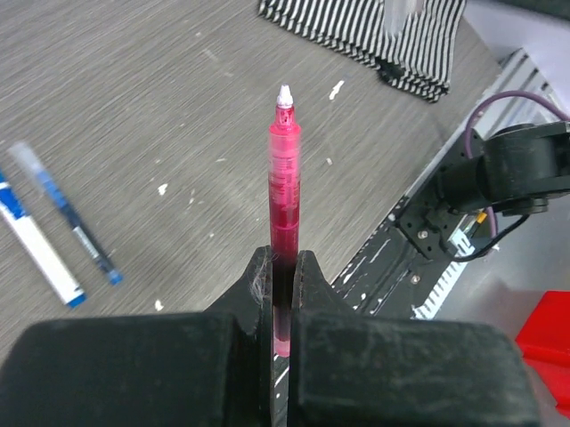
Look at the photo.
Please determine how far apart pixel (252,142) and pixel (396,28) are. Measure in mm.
The distance is about 263 mm.

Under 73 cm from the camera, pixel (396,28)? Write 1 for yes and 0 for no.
1

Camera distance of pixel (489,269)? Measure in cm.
I'd estimate 46.8 cm.

